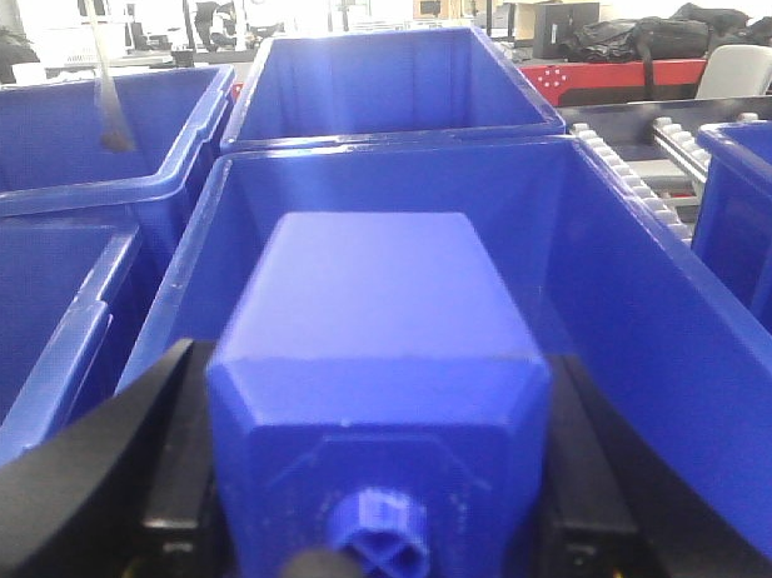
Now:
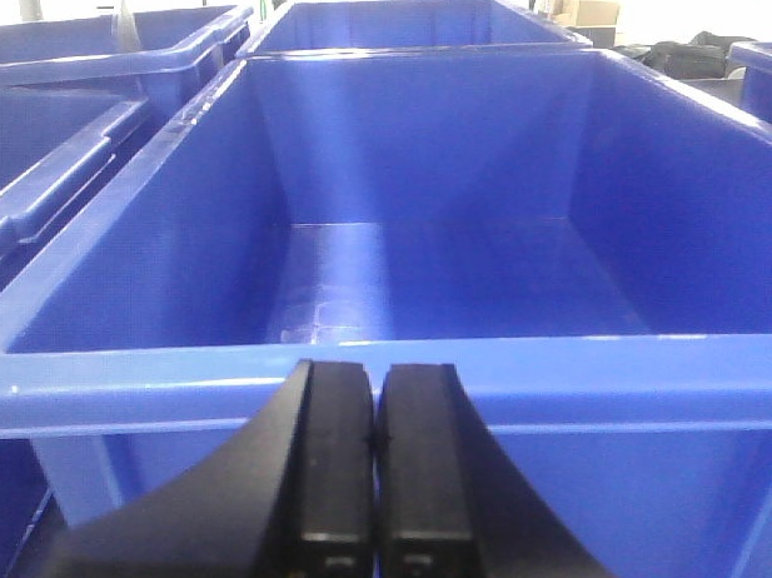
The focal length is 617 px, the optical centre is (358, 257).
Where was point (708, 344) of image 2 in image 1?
out of view
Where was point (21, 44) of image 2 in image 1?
[5, 114]
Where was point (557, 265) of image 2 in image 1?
hidden
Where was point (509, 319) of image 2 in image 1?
hidden
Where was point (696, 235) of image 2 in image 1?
[658, 363]
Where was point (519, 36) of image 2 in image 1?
[497, 87]
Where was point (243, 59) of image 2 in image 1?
[228, 157]
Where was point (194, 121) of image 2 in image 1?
[186, 279]
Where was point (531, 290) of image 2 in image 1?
hidden
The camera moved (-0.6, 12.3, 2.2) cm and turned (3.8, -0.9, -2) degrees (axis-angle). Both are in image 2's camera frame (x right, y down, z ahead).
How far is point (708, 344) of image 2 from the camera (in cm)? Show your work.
Match in image 1: out of view, so can't triangulate
Depth ≈ 16.9 cm
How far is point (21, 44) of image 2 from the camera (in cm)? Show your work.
Match in image 1: (5, 114)
Lens distortion: small
With the camera's turn undone = (5, 114) rotated by (-3.8, 0.9, 2) degrees = (27, 146)
Disparity in y = 146 − 44 = 102 px
Pixels from centre = 146 − 257 = -111 px
Depth = (focal length × move down − pixels from centre × move ahead) / disparity = (617 × 12.3 − (-111) × 2.2) / 102 = (7589.1 − (-244.2)) / 102 = 7833.3 / 102 = 76.8 cm
